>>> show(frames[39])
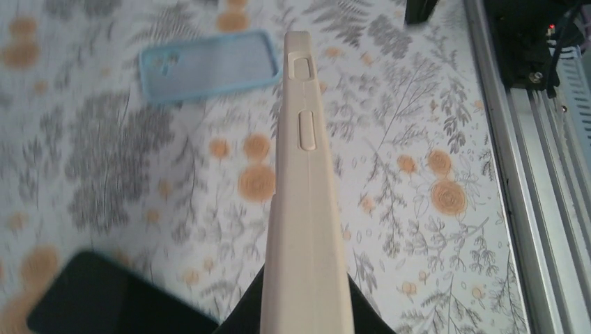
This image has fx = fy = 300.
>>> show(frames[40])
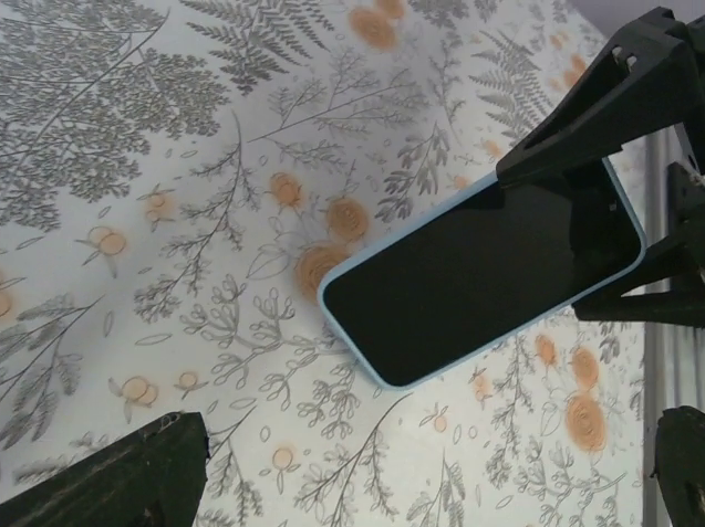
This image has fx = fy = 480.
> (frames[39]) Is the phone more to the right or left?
Left
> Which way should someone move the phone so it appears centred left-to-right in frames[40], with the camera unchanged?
Left
